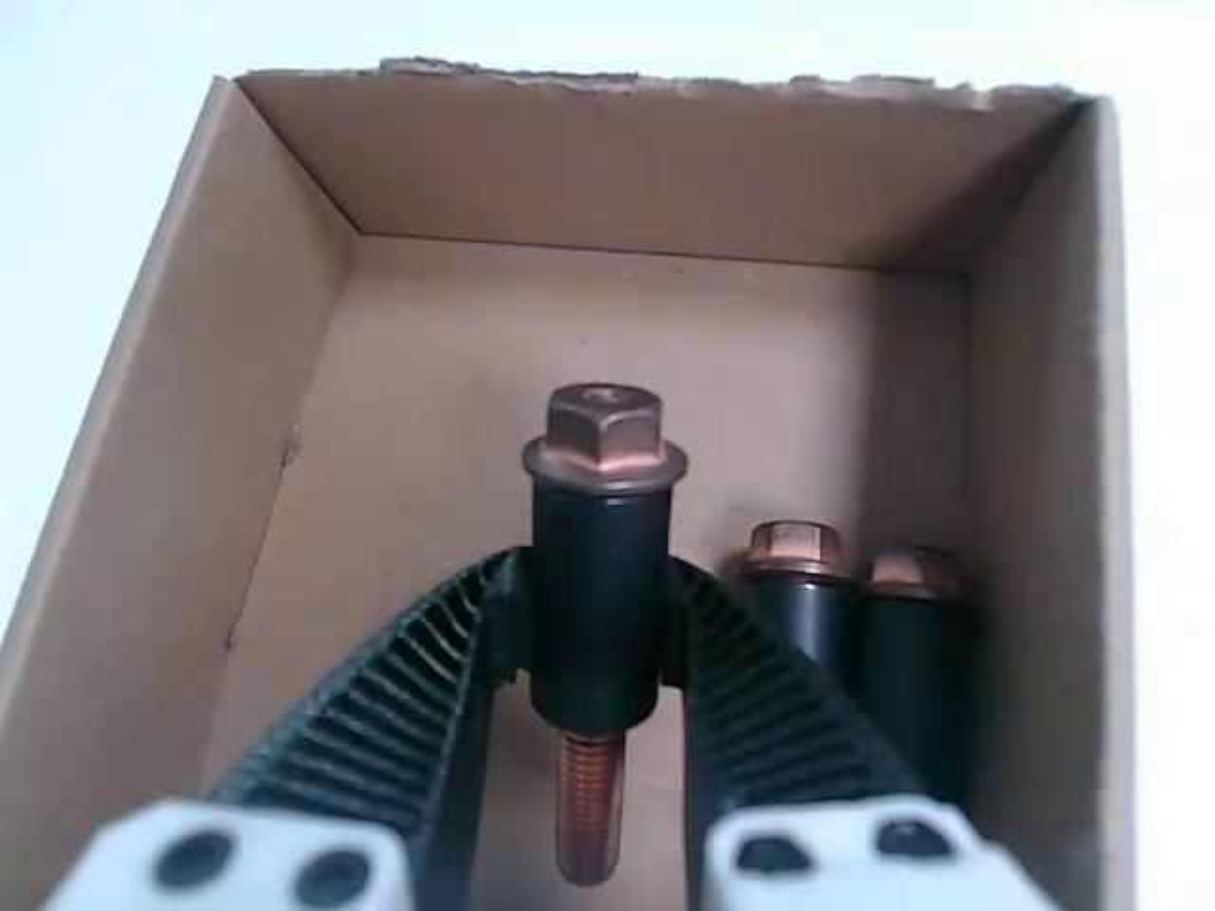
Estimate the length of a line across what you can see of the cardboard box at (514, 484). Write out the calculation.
Actual size ~ 16.0 cm
Edge pixels: (61, 484), (1126, 484)
Size in the image = 1126 - 61 = 1065 px
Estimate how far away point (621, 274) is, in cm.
19.7
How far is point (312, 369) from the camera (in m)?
0.20
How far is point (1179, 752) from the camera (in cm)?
15.0
